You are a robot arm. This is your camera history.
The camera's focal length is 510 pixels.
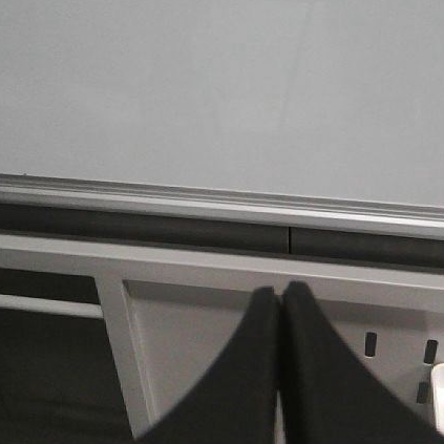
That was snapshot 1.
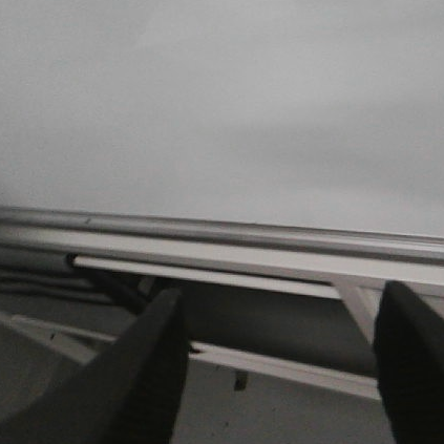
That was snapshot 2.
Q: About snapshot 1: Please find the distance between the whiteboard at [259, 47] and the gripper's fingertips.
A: 18.1 cm, roughly.
